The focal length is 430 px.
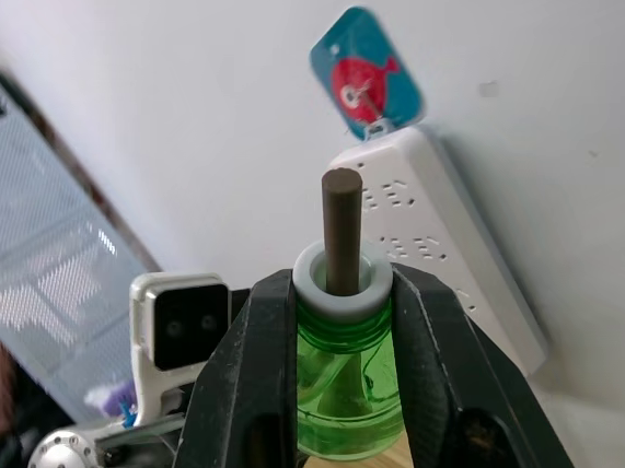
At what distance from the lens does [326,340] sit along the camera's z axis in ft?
0.30

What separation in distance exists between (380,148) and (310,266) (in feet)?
0.59

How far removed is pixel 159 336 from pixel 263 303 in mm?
143

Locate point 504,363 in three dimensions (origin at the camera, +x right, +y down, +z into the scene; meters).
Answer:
(0.030, 0.020, 0.066)

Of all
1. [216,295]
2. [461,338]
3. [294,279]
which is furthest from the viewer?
[216,295]

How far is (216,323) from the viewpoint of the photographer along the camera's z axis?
0.22 meters

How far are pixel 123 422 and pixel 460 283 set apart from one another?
215 mm

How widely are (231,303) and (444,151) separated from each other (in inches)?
6.04

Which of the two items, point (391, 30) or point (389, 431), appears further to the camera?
point (391, 30)

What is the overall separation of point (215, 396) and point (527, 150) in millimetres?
216

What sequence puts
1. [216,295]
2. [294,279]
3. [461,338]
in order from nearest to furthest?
[461,338] → [294,279] → [216,295]

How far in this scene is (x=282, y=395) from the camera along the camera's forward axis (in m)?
0.06

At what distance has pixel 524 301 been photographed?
279 millimetres

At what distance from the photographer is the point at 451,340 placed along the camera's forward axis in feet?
0.22

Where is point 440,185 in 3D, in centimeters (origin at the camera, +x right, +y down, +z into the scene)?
(7.4, -2.8, 24.9)

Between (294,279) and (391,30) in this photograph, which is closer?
(294,279)

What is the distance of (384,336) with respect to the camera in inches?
3.65

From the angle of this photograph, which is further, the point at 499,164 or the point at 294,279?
the point at 499,164

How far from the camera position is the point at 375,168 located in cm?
26.8

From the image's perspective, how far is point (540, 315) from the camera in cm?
28.5

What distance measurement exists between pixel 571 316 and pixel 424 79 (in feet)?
0.57

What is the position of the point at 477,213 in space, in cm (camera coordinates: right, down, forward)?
(10.2, -1.2, 26.6)

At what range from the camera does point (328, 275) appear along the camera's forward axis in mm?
89
